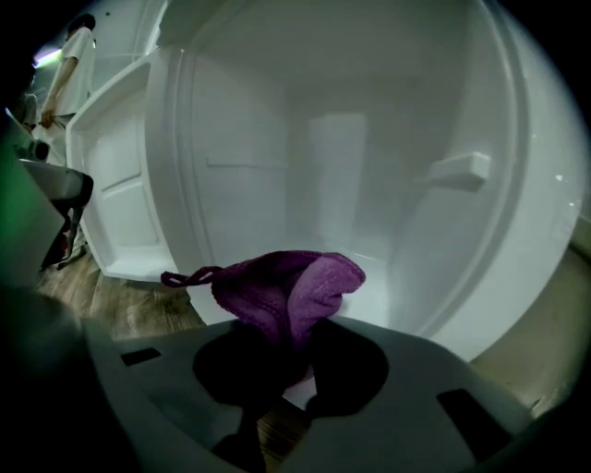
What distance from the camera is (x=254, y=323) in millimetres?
78

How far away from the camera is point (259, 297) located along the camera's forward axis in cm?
8.6

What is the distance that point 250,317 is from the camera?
79mm

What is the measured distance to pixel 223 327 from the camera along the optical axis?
0.219 ft

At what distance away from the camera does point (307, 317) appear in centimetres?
8.1

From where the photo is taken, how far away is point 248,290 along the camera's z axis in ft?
0.289

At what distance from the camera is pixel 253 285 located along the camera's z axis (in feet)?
0.303
